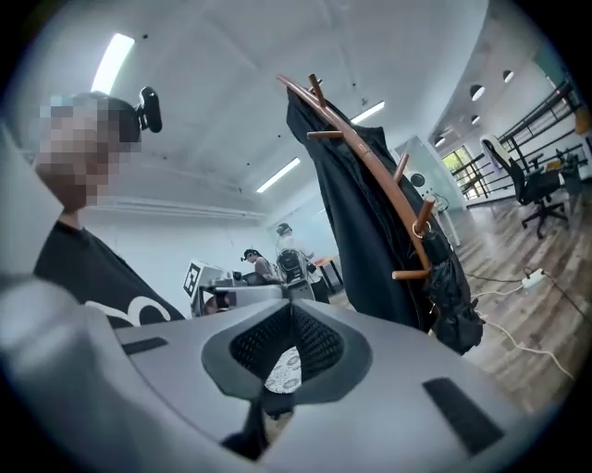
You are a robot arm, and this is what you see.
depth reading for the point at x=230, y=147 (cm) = 259
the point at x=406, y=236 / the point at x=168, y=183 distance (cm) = 370
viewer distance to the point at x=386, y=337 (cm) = 5
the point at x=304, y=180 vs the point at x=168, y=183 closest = point at x=168, y=183
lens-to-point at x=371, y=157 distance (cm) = 27
